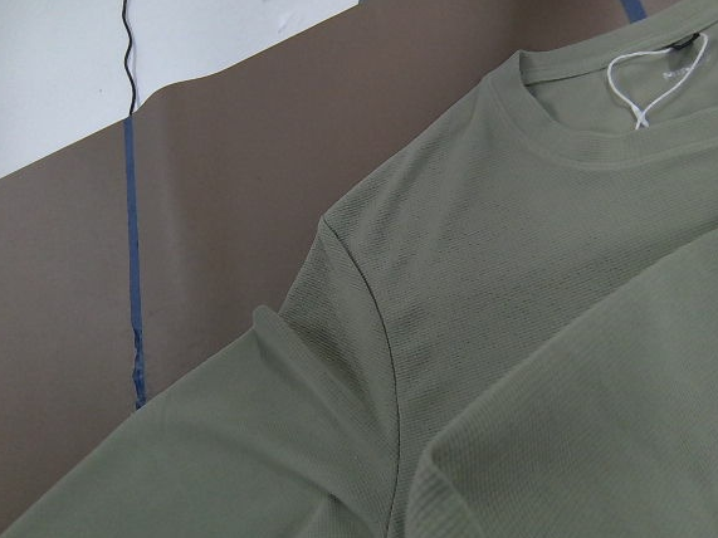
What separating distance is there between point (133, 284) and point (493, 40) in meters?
0.323

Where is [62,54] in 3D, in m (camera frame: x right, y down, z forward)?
(-0.394, -0.285, 0.783)

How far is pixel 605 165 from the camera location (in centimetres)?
34.0

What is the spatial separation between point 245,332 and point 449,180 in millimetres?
173

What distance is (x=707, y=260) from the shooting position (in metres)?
0.297

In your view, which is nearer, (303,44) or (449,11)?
(449,11)

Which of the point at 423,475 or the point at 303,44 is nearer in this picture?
the point at 423,475

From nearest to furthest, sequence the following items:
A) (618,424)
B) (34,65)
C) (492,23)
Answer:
(618,424) < (492,23) < (34,65)

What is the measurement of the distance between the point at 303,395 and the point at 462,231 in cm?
14.5

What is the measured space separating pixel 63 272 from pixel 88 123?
29.6cm

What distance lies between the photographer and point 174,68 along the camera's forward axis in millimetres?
683

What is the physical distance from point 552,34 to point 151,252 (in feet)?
1.092

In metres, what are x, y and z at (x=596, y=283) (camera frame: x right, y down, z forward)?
(0.132, 0.008, 0.320)

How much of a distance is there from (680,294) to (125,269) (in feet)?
1.286

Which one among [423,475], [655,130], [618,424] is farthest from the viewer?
[655,130]

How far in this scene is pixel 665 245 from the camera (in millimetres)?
312

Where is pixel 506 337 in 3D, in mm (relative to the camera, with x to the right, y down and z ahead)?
(84, 39, 330)

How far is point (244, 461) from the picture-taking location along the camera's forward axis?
0.375m

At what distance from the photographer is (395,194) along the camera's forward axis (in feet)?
1.282

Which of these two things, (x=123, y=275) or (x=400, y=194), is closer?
(x=400, y=194)

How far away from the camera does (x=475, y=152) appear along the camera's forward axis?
1.233 feet

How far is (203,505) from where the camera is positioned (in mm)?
376

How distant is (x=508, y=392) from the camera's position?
20.4 centimetres
